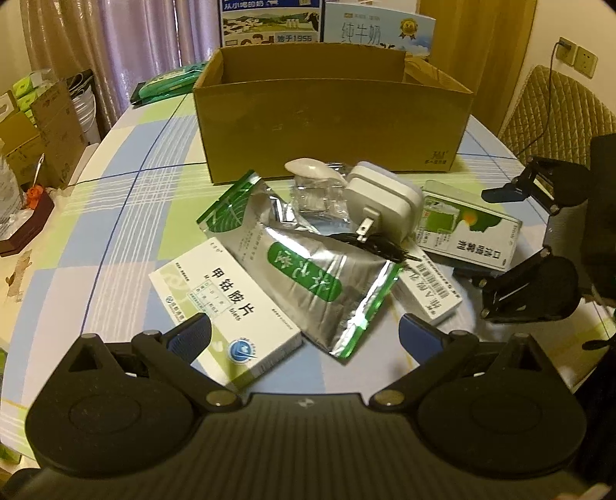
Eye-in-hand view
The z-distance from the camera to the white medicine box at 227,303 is 20.8 cm.
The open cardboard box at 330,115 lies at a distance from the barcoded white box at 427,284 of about 20.2 cm.
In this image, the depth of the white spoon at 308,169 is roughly 29.8 cm.
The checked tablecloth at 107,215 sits 30.5 cm from the camera.
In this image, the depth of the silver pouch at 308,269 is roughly 21.3 cm.
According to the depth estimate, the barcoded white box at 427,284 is 22.2 cm from the camera.
